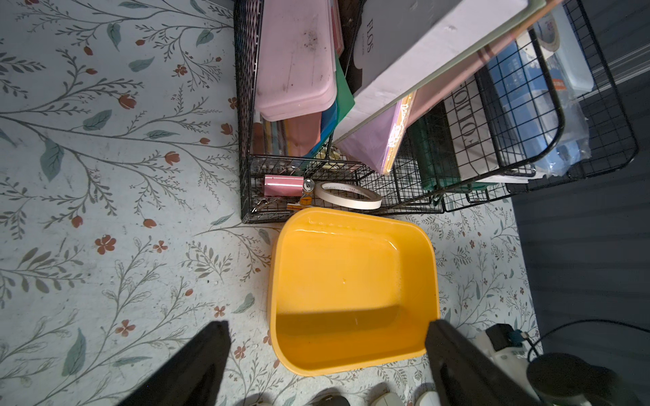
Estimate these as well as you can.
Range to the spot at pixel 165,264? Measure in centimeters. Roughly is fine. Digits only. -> 25
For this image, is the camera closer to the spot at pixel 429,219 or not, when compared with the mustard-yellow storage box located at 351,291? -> No.
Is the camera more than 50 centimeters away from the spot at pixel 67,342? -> No.
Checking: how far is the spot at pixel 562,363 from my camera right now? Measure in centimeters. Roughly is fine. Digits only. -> 24
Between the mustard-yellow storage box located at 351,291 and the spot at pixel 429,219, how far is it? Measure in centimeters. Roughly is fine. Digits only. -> 22
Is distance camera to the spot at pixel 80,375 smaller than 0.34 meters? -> Yes.
